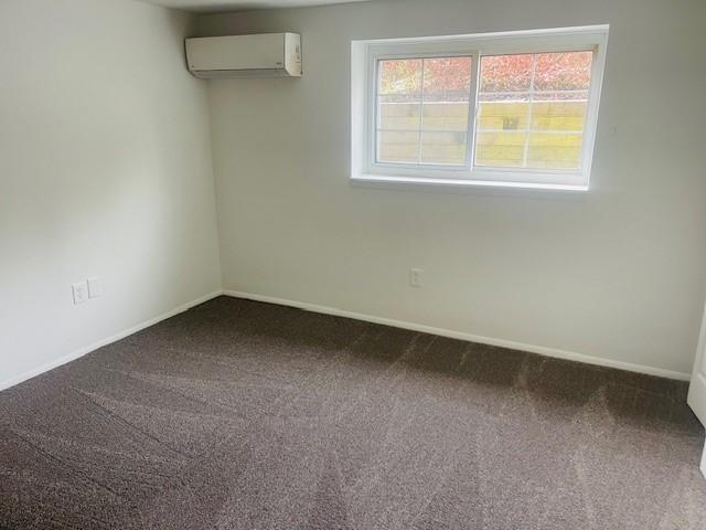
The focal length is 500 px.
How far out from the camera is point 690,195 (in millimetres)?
2500

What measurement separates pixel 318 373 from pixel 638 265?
1840 millimetres

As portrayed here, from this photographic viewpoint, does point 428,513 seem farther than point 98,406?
No

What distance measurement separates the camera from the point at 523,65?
2910mm

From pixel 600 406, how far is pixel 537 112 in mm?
1670

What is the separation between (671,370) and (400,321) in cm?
160

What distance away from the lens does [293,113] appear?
339 centimetres

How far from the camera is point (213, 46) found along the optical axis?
3305mm

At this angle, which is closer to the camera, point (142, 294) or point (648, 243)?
point (648, 243)

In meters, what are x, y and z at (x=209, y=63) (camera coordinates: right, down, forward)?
(-0.97, -1.35, 3.35)

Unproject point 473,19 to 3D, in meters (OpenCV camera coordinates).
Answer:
(0.67, -1.37, 2.77)

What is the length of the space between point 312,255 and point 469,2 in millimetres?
1885

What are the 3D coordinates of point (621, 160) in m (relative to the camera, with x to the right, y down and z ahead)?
(1.40, -0.54, 2.60)

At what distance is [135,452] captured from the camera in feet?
7.00

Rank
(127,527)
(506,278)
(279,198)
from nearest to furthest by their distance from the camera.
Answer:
(127,527) < (506,278) < (279,198)

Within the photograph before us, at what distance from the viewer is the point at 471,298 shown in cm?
317

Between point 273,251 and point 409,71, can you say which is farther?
point 273,251

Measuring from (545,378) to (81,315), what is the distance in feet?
8.93

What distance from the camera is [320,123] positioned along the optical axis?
3.33 m

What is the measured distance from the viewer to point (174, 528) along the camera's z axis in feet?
5.70

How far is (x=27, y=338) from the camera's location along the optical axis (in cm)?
271

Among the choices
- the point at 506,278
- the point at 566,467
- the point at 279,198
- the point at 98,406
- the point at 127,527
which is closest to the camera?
the point at 127,527

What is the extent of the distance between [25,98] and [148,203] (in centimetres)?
96
